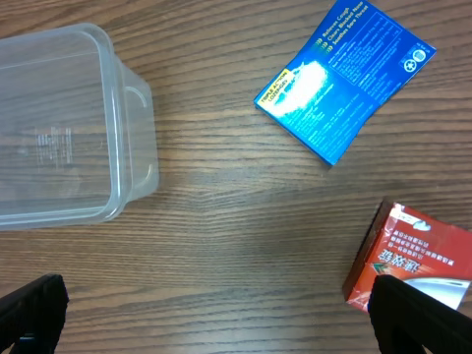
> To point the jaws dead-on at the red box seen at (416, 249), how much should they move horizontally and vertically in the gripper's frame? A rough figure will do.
To line the gripper up with the red box seen at (416, 249) in its own frame, it should move 146 millimetres to the right and 72 millimetres down.
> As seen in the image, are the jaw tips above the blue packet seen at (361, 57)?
No.
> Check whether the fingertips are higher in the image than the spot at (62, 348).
Yes.
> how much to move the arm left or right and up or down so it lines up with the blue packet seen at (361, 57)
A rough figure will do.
The move is 110 millimetres to the right and 53 millimetres up.
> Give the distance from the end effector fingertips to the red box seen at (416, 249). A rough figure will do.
My estimate: 200 millimetres.
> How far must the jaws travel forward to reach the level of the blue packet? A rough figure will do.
182 millimetres forward.
